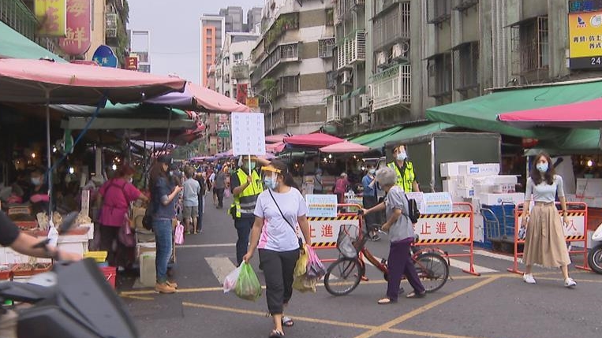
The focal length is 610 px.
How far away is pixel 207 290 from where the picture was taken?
8486mm

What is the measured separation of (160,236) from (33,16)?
37.2 ft

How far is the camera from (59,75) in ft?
21.7

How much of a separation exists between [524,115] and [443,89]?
14.9 m

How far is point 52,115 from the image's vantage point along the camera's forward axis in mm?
12089

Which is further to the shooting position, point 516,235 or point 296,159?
point 296,159

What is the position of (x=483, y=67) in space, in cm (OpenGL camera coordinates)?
(674, 376, -2243)

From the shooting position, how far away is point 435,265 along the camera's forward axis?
819 centimetres

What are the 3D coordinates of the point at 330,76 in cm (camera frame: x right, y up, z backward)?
(254, 796, -5303)

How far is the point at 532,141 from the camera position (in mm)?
17424

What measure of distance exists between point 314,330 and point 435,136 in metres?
9.39

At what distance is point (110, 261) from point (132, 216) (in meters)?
0.90

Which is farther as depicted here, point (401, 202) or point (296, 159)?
point (296, 159)

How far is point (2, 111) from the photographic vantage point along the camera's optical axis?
12.0 meters

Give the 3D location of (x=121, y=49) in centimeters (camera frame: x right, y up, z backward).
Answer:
(-1291, 865, -4520)

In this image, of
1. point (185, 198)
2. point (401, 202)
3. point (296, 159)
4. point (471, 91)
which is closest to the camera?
point (401, 202)

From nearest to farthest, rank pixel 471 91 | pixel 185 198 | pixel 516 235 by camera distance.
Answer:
1. pixel 516 235
2. pixel 185 198
3. pixel 471 91

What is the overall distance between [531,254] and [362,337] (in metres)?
3.74

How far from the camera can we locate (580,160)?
56.5 feet

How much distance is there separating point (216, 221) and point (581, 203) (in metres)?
12.3

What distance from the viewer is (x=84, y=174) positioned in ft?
49.8

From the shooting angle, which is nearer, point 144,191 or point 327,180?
point 144,191

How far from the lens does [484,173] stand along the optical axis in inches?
539
